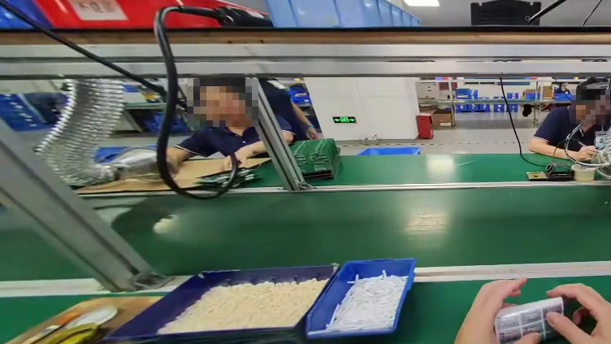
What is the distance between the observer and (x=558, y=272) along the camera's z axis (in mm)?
316

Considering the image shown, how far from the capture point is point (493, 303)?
25.9cm

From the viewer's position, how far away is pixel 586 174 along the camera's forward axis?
0.556 meters

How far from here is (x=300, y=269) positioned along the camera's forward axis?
0.563 meters

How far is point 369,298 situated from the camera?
46.2cm

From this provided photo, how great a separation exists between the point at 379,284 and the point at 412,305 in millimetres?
75

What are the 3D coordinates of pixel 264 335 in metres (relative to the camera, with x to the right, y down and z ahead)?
(-0.046, 0.282, 0.451)

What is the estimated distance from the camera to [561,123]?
841mm

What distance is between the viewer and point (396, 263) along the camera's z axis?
0.469 metres

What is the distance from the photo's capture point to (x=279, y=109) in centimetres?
231.3

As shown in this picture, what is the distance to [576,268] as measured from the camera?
30.5 centimetres

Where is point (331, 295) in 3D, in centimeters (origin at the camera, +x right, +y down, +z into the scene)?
(2.9, 25.4, 47.2)

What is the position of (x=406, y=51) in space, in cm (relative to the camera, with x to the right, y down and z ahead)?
(9.2, -19.1, 30.5)
